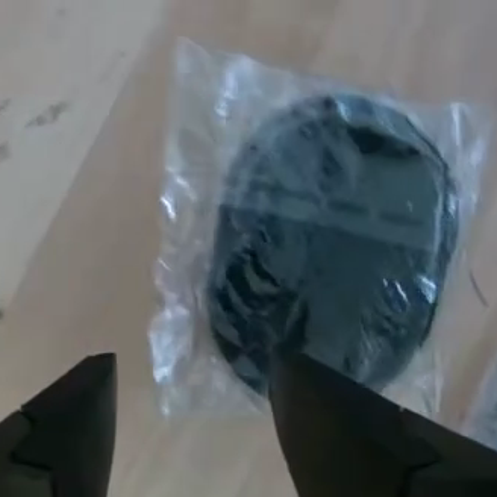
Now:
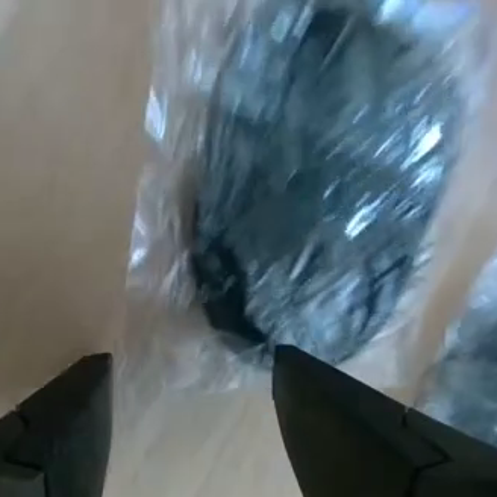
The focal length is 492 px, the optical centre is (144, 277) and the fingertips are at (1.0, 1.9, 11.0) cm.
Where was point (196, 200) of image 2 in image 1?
[210, 270]
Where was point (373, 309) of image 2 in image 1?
[397, 349]
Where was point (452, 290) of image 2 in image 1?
[485, 340]
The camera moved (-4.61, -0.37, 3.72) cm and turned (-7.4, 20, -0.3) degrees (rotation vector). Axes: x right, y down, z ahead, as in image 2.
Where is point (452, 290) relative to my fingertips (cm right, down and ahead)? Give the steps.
In image 1: (485, 340)
Lens distortion: small
Without the rotation = (485, 340) rotated by (7.4, -20, 0.3) degrees = (272, 272)
Shift in x = 272 - 452 = -180 px
Pixels from centre = 272 - 144 = 128 px
Depth = (focal length * move right - pixels from centre * move ahead) / shift = (492 * (-4.61) - 128 * 3.72) / (-180) = (-2268.12 - 476.16) / (-180) = -2744.28 / (-180) = 15.2 cm
Right of the camera = (x - centre x) * depth / focal length = (452 - 144) * 15.2 / 492 = 9.5 cm
Down from the camera = (y - centre y) * depth / focal length = (290 - 277) * 15.2 / 492 = 0.4 cm
Offset = (right, down, depth) - fingertips = (9.5, 0.4, 15.2) - (1.0, 1.9, 11.0) = (8.5, -1.5, 4.2) cm
Between the fingers? no
